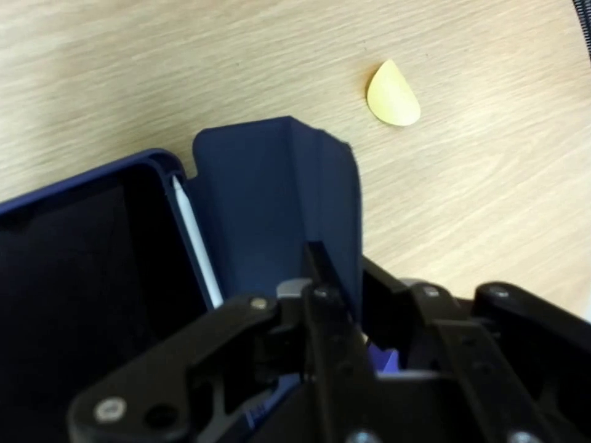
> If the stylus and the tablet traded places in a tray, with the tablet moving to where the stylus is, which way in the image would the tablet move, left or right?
right
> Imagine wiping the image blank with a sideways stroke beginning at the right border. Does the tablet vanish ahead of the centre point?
no
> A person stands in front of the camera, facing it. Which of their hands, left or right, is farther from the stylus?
left
